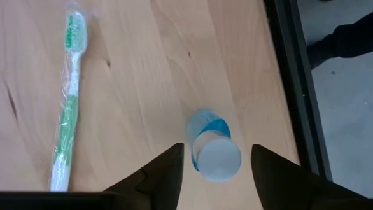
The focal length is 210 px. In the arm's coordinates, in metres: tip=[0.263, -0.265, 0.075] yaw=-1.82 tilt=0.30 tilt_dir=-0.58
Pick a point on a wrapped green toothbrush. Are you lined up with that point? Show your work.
Wrapped green toothbrush: pixel (67, 105)
Where the gripper would land: (217, 152)
Offset right in the image ≈ -0.114 m
Offset up in the image ≈ 0.025 m
Image right, in the arm's axes = (cos(yaw), sin(yaw)) = (cos(-1.82), sin(-1.82)) = (-0.247, -0.969)
Image up, in the arm's axes = (-sin(yaw), cos(yaw)) = (0.969, -0.247)
Move = offset right × image right + offset up × image up = -0.114 × (-0.247, -0.969) + 0.025 × (0.969, -0.247) = (0.052, 0.104) m
Target = tip + move = (0.263, -0.265) + (0.052, 0.104) = (0.315, -0.161) m
Length of the move = √(0.052² + 0.104²) = 0.116 m
Lined up (within 0.02 m)? 0.116 ≥ 0.02, so no
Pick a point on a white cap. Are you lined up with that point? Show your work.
White cap: pixel (212, 151)
Where the gripper would land: (217, 152)
Offset right in the image ≈ -0.005 m
Offset up in the image ≈ 0.003 m
Image right, in the arm's axes = (cos(yaw), sin(yaw)) = (cos(-1.82), sin(-1.82)) = (-0.247, -0.969)
Image up, in the arm's axes = (-sin(yaw), cos(yaw)) = (0.969, -0.247)
Move = offset right × image right + offset up × image up = -0.005 × (-0.247, -0.969) + 0.003 × (0.969, -0.247) = (0.004, 0.004) m
Target = tip + move = (0.263, -0.265) + (0.004, 0.004) = (0.267, -0.261) m
Length of the move = √(0.004² + 0.004²) = 0.006 m
Lined up (within 0.02 m)? 0.006 < 0.02, so yes
